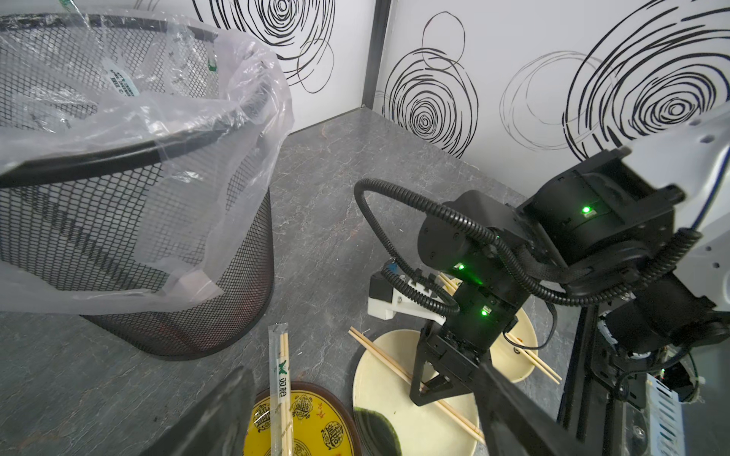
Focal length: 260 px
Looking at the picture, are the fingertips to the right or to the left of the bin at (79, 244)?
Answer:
Right.
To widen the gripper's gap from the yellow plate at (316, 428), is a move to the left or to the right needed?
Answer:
Right.
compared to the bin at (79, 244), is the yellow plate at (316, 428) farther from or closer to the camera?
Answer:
Farther.
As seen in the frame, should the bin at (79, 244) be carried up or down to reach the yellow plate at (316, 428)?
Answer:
Down.
